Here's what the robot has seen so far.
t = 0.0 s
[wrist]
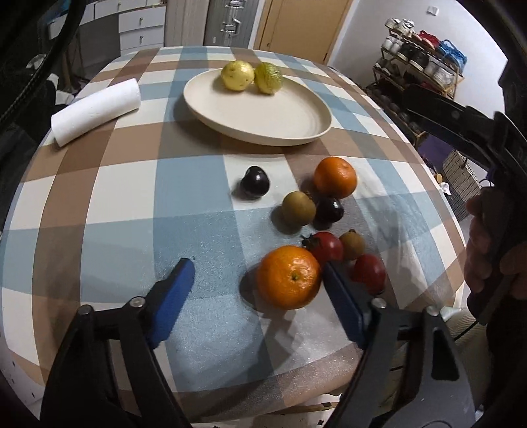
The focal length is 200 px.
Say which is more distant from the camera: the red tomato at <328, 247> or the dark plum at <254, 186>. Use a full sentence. Of the two, the red tomato at <328, 247> and the dark plum at <254, 186>, the farther is the dark plum.
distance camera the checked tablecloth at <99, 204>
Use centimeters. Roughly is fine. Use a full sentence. Relative to the camera, the checked tablecloth at <99, 204> sits at a depth of 14 centimetres.
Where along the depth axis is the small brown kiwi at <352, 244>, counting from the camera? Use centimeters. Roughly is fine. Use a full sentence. The depth of the small brown kiwi at <352, 244> is 16 centimetres.
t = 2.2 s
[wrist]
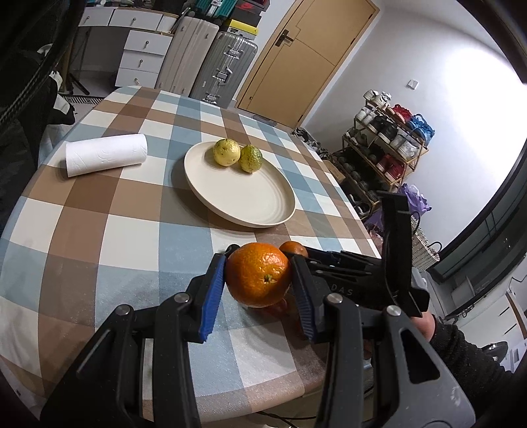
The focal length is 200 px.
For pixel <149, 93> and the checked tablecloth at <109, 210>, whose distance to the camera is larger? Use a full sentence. Out of pixel <149, 93> and the checked tablecloth at <109, 210>, the one further from the camera is pixel <149, 93>.
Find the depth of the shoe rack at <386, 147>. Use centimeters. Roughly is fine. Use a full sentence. The depth of the shoe rack at <386, 147> is 146 centimetres.
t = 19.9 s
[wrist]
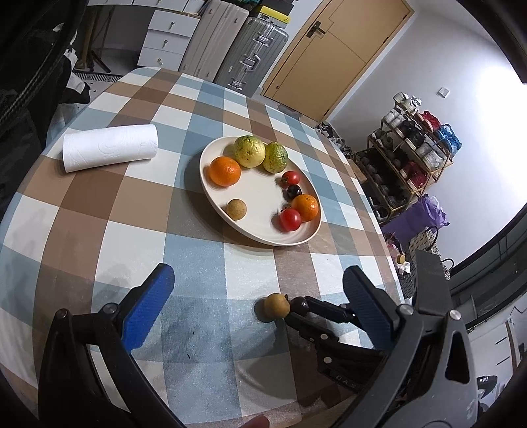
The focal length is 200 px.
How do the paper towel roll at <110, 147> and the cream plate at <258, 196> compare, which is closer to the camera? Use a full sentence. Out of the paper towel roll at <110, 147> and the cream plate at <258, 196>, closest to the camera is the paper towel roll.
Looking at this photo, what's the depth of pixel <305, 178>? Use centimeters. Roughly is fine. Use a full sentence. The estimated depth of pixel <305, 178> from the camera is 37 centimetres.
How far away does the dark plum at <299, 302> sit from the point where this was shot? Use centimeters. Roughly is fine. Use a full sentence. The distance from the camera to the dark plum at <299, 302> is 21 centimetres.
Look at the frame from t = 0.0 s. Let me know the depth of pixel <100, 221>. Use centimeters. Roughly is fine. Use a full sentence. From where the picture was taken, pixel <100, 221> is about 14 centimetres away.
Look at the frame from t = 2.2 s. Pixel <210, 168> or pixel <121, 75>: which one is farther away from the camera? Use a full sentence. Between pixel <210, 168> and pixel <121, 75>, the more distant from the lens is pixel <121, 75>.
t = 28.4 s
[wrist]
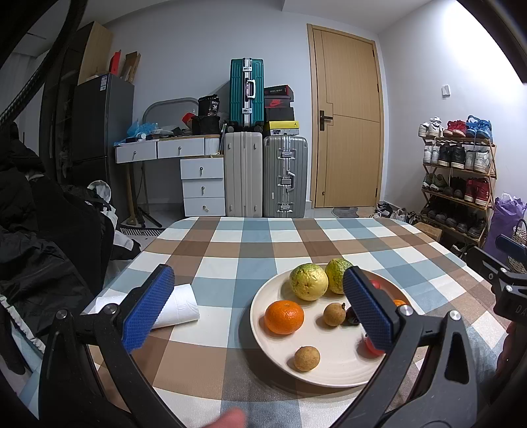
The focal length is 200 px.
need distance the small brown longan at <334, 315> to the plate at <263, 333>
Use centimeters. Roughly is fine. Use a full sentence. As the crow flies, the small brown longan at <334, 315> to the plate at <263, 333> is 8 centimetres.
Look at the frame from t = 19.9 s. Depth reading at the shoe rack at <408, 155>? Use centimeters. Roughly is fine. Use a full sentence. The estimated depth of the shoe rack at <408, 155> from the camera is 134 centimetres.
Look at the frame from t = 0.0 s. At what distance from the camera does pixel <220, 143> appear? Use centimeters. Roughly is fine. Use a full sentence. The distance between the lens and pixel <220, 143> is 21 centimetres.
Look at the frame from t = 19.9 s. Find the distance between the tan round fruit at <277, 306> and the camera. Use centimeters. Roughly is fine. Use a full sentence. In camera coordinates, the tan round fruit at <277, 306> has a depth of 19 centimetres.
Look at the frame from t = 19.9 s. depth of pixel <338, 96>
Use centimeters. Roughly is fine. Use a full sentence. In camera coordinates, pixel <338, 96> has a depth of 249 centimetres.
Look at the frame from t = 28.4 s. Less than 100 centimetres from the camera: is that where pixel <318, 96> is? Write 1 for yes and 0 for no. 0
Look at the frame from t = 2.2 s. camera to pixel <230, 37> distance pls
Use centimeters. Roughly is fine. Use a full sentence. The scene depth at pixel <230, 37> is 127 centimetres.
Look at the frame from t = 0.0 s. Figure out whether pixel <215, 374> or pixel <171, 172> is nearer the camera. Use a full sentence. Between pixel <171, 172> and pixel <215, 374>, the one that comes first in depth is pixel <215, 374>.
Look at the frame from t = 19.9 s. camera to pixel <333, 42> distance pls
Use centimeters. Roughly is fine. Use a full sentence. Pixel <333, 42> lies at roughly 181 centimetres from the camera.
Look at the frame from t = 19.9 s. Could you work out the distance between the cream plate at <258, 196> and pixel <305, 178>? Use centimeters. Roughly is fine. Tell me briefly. Straight-line distance, the cream plate at <258, 196> to pixel <305, 178>: 11 centimetres.
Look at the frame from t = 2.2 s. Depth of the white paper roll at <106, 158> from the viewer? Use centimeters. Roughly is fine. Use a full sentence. The range from the camera to the white paper roll at <106, 158> is 22 centimetres.
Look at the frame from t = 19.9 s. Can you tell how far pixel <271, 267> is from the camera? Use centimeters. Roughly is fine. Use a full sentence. The distance from the camera to pixel <271, 267> comes out to 25 centimetres.
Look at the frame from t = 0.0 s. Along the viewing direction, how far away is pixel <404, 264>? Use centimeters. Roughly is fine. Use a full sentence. The z-distance from the camera to pixel <404, 264> is 18 centimetres.
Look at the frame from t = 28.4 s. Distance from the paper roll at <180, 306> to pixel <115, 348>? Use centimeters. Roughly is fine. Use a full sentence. The segment joining pixel <115, 348> and the paper roll at <180, 306> has a length of 17 centimetres.
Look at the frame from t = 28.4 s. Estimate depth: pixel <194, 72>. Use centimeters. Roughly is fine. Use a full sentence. In camera coordinates, pixel <194, 72> has a depth of 197 centimetres.
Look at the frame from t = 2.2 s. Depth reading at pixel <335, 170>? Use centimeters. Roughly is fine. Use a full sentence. Pixel <335, 170> is at a depth of 178 centimetres.
